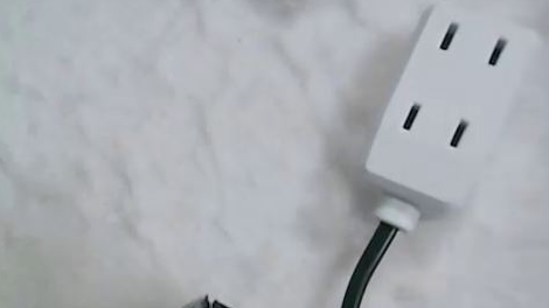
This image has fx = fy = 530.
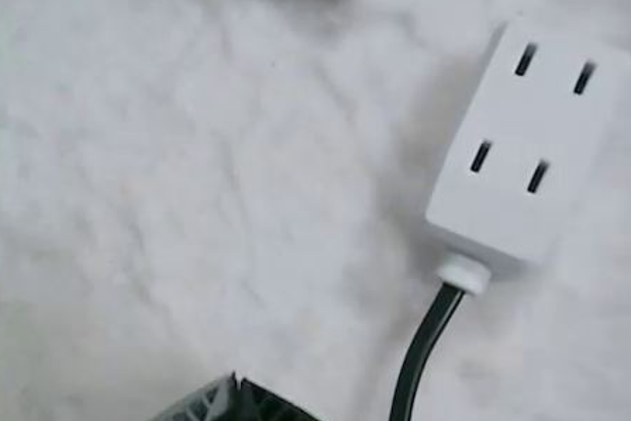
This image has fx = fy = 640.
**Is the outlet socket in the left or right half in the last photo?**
right

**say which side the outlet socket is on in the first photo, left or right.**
right

